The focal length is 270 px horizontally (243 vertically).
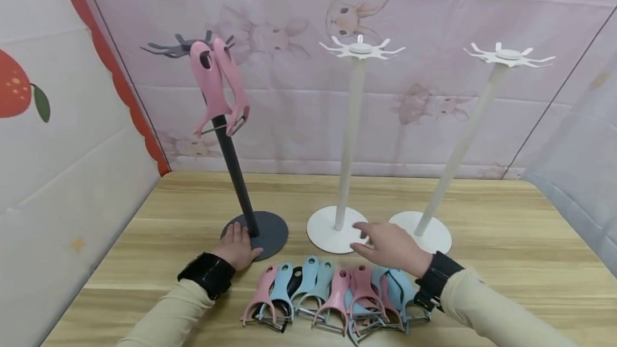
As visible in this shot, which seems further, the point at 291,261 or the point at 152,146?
the point at 152,146

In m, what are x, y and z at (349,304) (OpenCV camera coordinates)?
(0.067, 0.239, 0.436)

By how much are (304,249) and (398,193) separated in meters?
0.32

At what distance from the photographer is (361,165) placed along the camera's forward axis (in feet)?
2.39

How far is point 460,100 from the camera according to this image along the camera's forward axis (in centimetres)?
61.8

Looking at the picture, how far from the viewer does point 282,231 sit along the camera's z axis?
58.4 cm

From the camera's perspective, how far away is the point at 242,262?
469mm

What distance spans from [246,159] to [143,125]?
0.24 meters

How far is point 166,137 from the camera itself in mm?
692

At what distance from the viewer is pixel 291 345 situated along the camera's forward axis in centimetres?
41.6

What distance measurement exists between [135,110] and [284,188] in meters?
0.38

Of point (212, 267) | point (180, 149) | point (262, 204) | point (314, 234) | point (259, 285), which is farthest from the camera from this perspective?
point (180, 149)

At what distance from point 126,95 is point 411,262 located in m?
0.65

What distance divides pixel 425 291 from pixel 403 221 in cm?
25.1

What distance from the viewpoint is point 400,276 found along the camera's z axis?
48.6 cm

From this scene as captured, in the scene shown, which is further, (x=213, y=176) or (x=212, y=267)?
(x=213, y=176)

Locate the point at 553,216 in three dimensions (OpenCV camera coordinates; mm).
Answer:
(577, 113, 602)

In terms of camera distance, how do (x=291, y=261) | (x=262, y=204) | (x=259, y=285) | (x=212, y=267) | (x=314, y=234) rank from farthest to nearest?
(x=262, y=204)
(x=314, y=234)
(x=291, y=261)
(x=259, y=285)
(x=212, y=267)

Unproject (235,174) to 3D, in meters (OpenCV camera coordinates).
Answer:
(-0.119, 0.003, 0.461)

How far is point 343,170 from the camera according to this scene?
1.543ft

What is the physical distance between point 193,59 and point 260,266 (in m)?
0.39

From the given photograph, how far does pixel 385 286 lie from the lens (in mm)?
473
